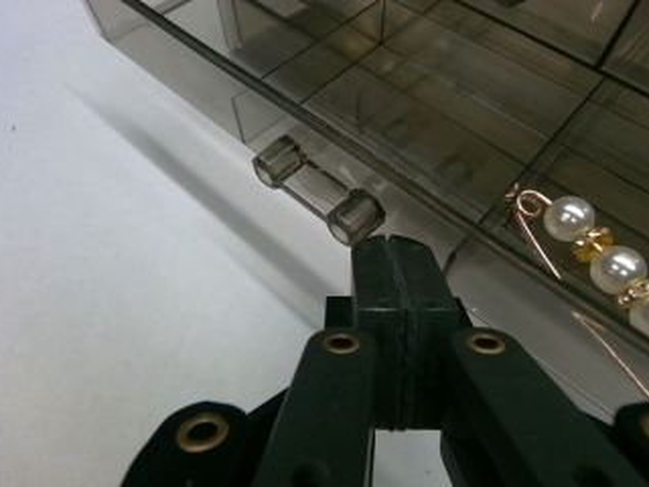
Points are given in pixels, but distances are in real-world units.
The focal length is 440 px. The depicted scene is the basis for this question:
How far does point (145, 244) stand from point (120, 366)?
44 mm

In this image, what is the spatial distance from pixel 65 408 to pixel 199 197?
0.266 feet

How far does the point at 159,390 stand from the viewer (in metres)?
0.13

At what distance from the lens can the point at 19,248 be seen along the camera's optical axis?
0.16 metres

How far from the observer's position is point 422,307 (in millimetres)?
76

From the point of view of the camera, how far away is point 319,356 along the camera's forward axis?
0.221 ft

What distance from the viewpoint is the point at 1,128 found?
0.628 ft

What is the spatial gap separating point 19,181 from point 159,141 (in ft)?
0.18

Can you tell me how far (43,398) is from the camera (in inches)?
5.22

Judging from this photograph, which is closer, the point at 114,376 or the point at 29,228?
the point at 114,376

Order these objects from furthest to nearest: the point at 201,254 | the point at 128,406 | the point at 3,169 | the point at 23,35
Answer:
1. the point at 23,35
2. the point at 3,169
3. the point at 201,254
4. the point at 128,406

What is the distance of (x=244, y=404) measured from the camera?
13.0 cm

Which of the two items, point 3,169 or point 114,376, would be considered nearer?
point 114,376

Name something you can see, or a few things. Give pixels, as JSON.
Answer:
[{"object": "pearl hairpin", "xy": [635, 291]}]

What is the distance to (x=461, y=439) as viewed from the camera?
2.69 inches

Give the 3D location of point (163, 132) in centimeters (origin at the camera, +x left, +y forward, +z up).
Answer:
(6.7, 18.9, 4.6)

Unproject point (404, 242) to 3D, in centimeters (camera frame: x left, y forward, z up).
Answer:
(-1.9, 10.1, 0.0)

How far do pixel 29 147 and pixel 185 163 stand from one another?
0.214ft
